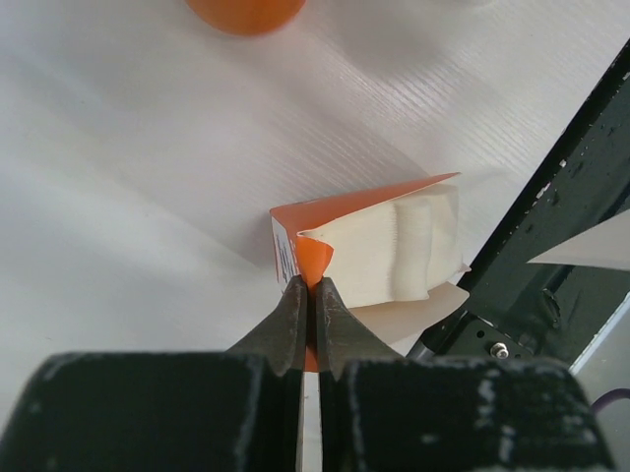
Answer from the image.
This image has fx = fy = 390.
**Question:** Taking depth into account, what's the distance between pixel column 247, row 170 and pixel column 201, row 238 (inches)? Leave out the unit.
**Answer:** 2.3

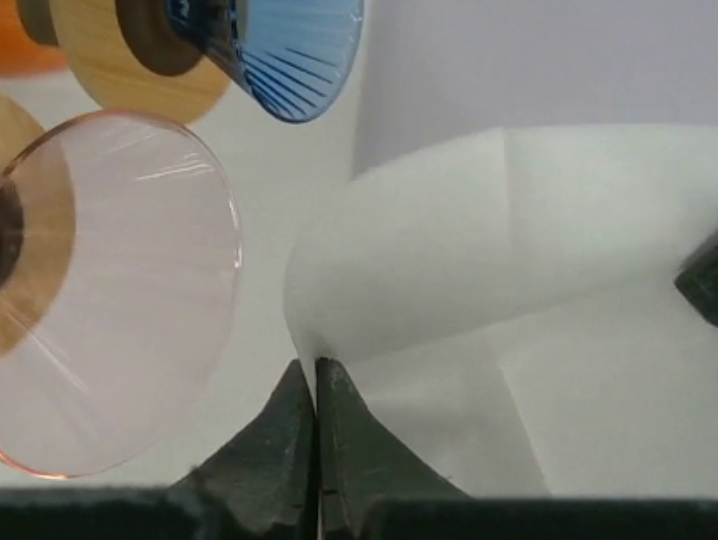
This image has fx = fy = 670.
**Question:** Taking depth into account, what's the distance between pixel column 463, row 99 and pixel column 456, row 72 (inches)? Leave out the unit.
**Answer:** 1.2

